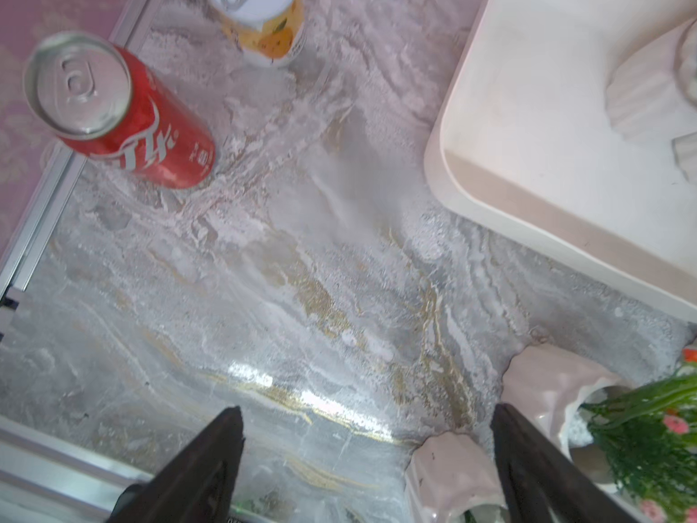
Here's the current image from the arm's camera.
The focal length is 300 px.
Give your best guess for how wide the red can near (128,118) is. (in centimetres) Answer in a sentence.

That'd be about 6.0 centimeters.

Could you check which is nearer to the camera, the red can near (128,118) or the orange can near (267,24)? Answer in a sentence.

The red can is the nearer one.

